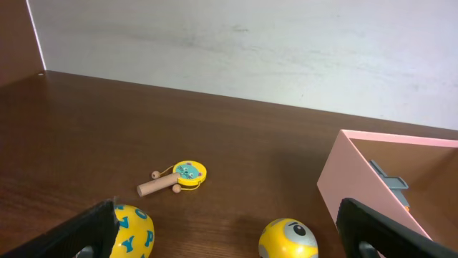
Which appears later when sweeping across the photo from left to right, the yellow one-eyed egg near (287, 240) or the wooden handle near (156, 185)? Answer: the yellow one-eyed egg
To push the box near (418, 158) aside, should the gripper travel along the left or right part of the frame? Answer: right
If the yellow one-eyed egg near (287, 240) and the wooden handle near (156, 185) traded places, would the wooden handle near (156, 185) end up to the right or left of the yellow one-eyed egg near (287, 240)? Answer: right
